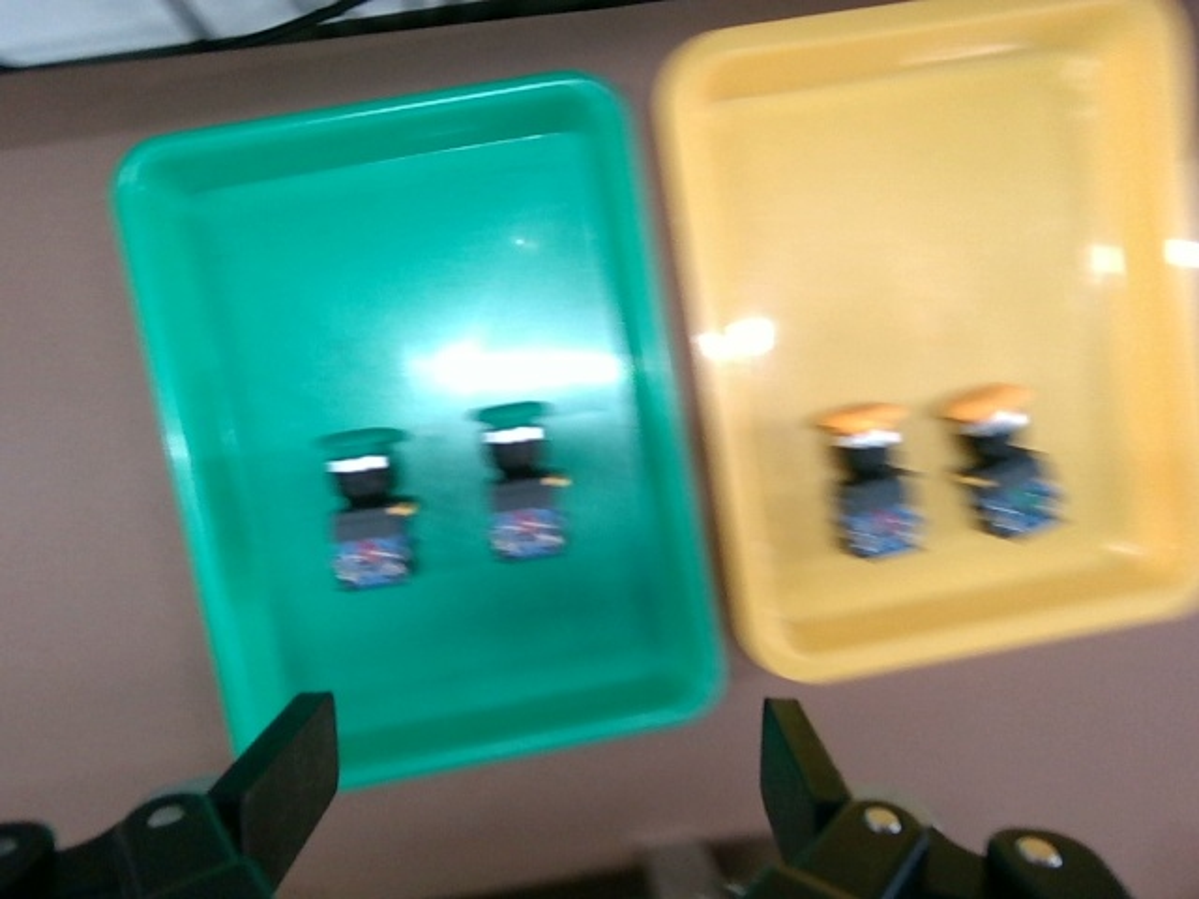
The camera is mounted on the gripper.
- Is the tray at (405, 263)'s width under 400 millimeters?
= yes
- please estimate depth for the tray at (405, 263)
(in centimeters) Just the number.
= 37.8
